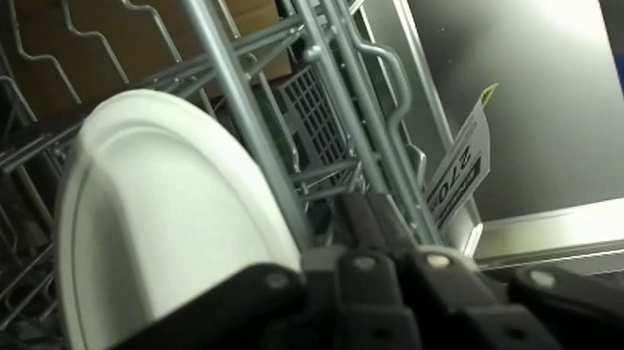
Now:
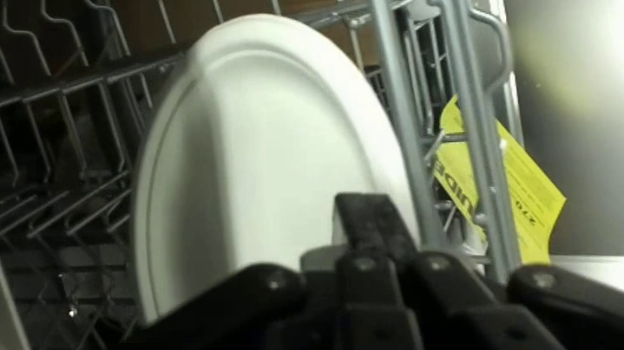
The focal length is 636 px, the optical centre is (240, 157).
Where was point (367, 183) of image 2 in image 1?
[268, 244]
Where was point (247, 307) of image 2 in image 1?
on the gripper
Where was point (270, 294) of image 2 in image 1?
on the gripper
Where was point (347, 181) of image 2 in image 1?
[249, 243]
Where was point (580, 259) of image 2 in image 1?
[518, 219]
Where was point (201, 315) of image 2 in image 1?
on the gripper
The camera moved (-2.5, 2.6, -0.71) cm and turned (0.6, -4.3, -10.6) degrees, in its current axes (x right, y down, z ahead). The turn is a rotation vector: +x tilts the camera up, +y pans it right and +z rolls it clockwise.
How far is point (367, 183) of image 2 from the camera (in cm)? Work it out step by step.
In image 1: (268, 244)
Lens distortion: small
Corrected for the turn = (268, 244) rotated by (-0.6, 4.3, 10.6) degrees = (299, 259)
Disparity in y = 259 − 183 = 76 px
Pixels from centre = 259 − 157 = 102 px
Depth = (focal length × move down − pixels from centre × move ahead) ÷ disparity = (636 × 2.6 − 102 × (-0.71)) ÷ 76 = (1653.6 − (-72.42)) ÷ 76 = 1726.02 ÷ 76 = 22.7 cm
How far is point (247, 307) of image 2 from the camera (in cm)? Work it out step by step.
In image 1: it moves with the camera, so can't triangulate
Estimated depth ≈ 11.1 cm
